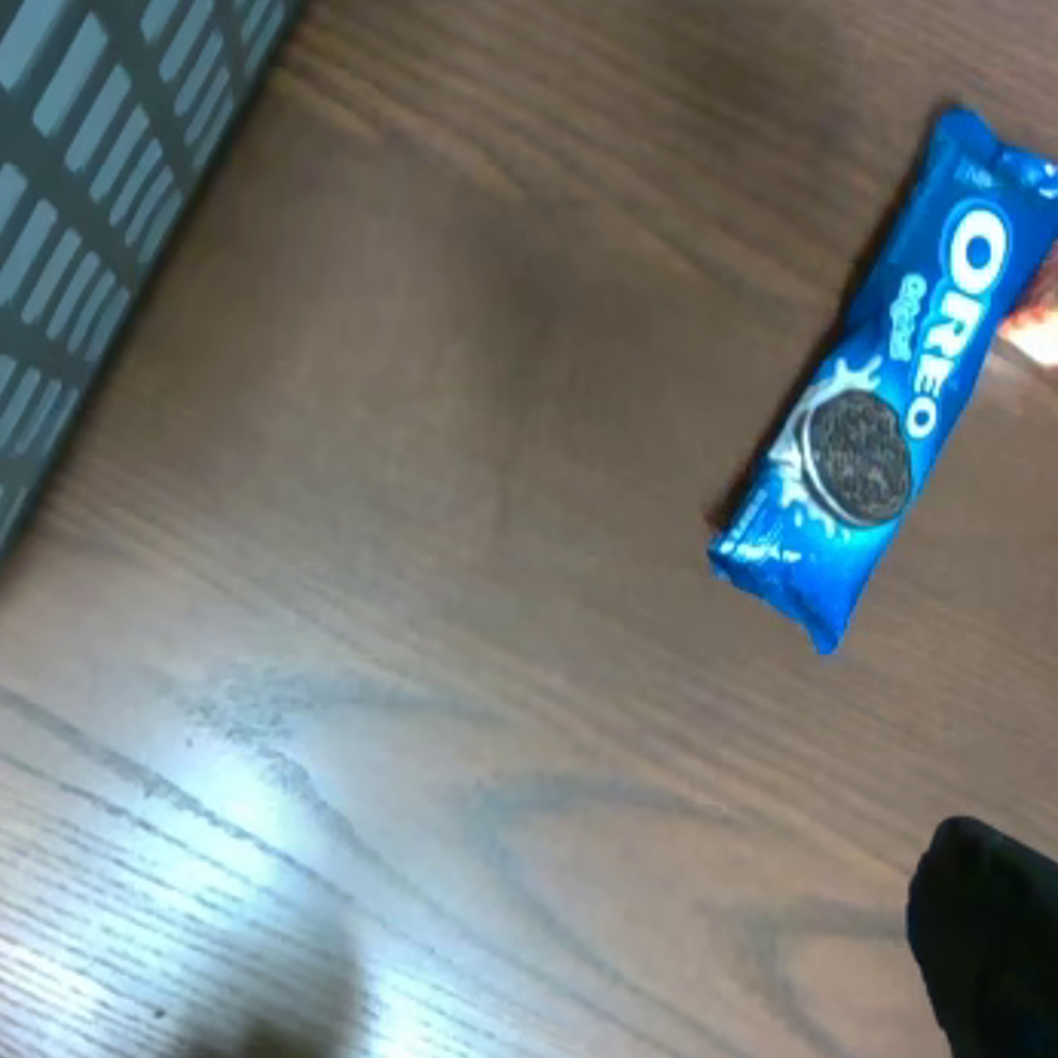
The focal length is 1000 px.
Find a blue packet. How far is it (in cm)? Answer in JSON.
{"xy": [995, 200], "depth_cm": 35.1}
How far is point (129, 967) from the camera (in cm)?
36.2
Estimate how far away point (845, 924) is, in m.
0.365
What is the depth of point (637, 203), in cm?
37.6
